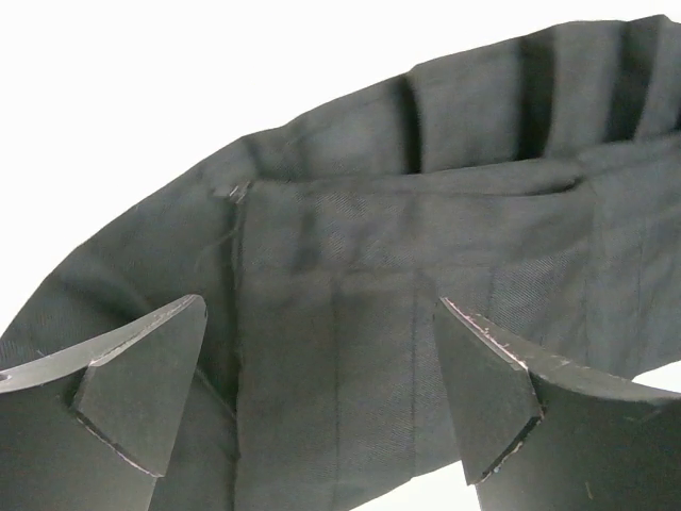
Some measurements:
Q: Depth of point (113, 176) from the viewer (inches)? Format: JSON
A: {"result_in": 6.6}
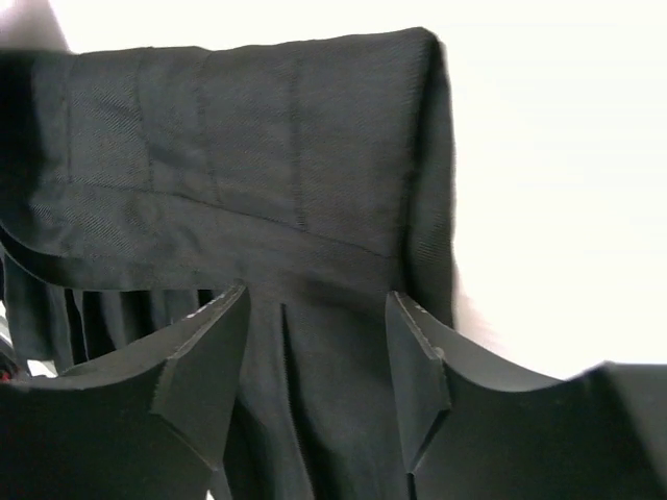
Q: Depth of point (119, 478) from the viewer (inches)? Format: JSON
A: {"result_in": 2.6}
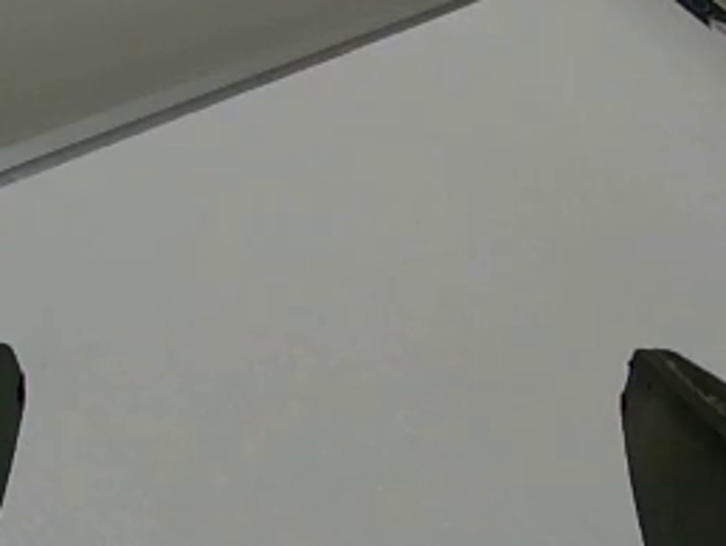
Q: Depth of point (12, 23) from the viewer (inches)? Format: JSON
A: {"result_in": 17.3}
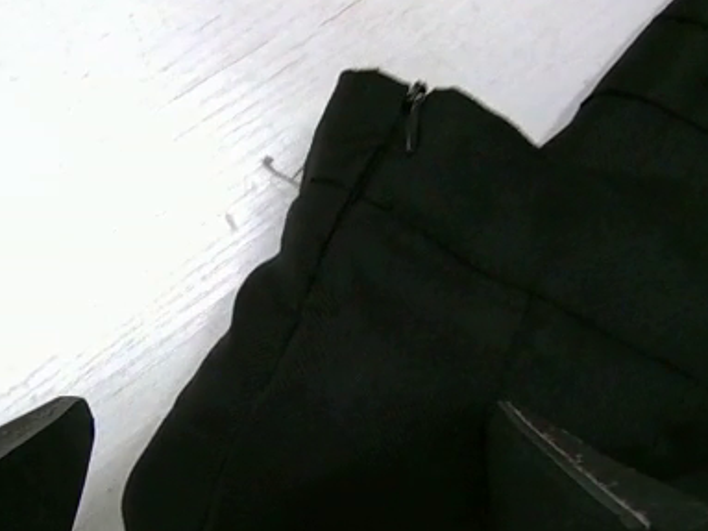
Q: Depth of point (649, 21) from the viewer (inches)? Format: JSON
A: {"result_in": 10.2}
